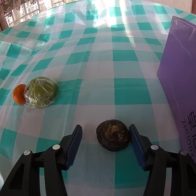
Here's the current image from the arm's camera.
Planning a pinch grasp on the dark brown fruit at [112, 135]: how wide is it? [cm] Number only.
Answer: 3.4
